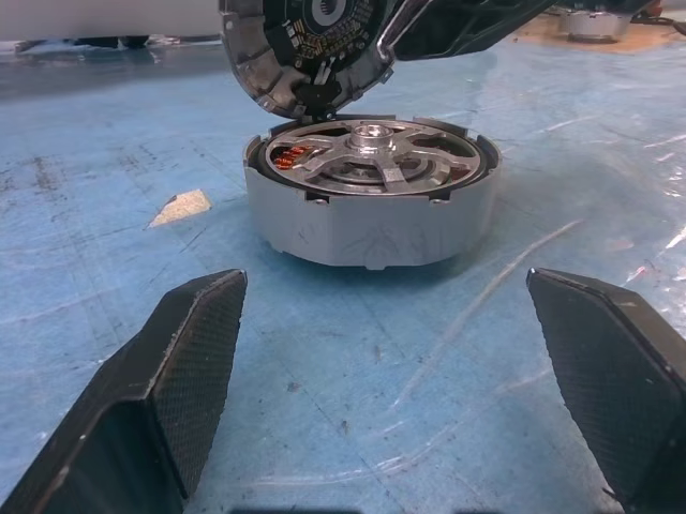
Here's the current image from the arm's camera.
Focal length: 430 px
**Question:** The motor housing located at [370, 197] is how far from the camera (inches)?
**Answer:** The camera is 4.6 inches from the motor housing located at [370, 197].

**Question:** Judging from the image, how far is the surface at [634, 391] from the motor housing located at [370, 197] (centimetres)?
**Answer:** Around 7.5 centimetres, point to point.

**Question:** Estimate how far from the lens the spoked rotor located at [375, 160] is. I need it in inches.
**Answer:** About 5.5 inches.

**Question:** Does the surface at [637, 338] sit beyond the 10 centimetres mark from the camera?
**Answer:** no

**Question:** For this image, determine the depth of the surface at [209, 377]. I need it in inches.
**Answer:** That's 3.2 inches.

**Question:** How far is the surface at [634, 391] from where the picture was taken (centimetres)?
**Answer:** That's 6.5 centimetres.

